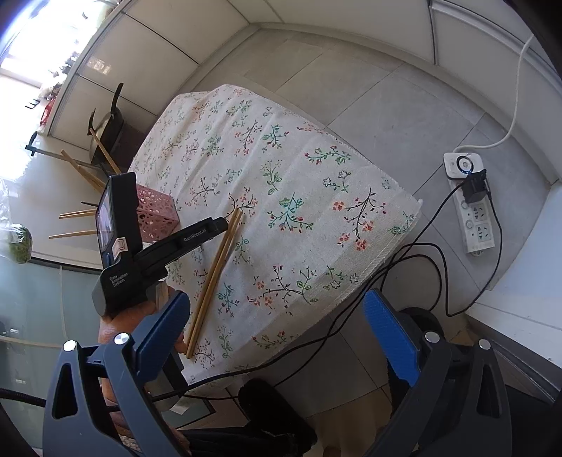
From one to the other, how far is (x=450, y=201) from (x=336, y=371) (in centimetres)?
44.5

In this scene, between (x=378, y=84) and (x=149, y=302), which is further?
(x=378, y=84)

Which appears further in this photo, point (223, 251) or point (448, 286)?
point (448, 286)

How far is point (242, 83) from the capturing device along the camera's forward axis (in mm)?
788

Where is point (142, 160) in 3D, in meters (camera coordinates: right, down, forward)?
(-0.375, -0.200, 0.496)

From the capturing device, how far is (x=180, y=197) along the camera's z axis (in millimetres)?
352

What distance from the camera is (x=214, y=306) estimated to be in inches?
10.45

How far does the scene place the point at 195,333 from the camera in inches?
10.65

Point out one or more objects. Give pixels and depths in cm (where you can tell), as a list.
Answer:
- chopsticks [216,272]: 26.9 cm
- small table [351,225]: 19.5 cm
- pink holder [155,214]: 30.3 cm
- white power strip [472,207]

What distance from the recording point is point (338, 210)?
0.206 meters

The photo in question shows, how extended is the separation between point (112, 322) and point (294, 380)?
46.6 cm

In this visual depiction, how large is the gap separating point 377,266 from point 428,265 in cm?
27.2

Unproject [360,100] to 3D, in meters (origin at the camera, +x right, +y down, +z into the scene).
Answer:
(0.232, -0.370, 0.491)

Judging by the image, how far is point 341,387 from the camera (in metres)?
0.386

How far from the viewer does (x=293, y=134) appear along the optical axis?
0.823 feet

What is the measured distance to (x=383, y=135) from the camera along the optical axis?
44.4cm

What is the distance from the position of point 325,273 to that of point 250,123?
0.792 ft

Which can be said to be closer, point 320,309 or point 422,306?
point 320,309
